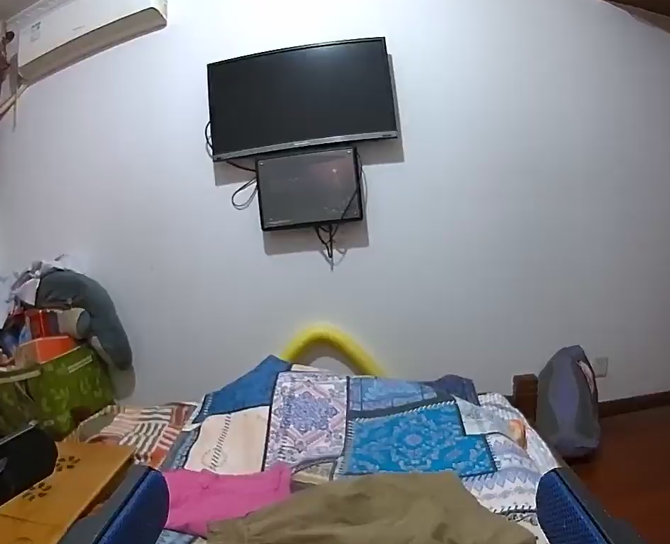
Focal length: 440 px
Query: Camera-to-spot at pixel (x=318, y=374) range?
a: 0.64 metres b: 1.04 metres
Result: b: 1.04 metres
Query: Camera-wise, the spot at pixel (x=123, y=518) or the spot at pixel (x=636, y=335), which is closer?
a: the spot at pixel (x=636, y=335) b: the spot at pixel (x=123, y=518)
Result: b: the spot at pixel (x=123, y=518)
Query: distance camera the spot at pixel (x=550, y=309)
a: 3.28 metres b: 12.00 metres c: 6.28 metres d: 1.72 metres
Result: d: 1.72 metres
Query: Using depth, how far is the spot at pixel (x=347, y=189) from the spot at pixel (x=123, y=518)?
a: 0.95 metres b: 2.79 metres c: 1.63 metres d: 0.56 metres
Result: c: 1.63 metres
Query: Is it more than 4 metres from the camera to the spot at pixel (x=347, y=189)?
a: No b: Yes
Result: a: No
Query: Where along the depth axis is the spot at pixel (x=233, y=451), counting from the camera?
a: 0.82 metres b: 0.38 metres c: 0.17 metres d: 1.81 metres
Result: a: 0.82 metres
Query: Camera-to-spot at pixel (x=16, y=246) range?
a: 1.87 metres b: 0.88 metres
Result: a: 1.87 metres
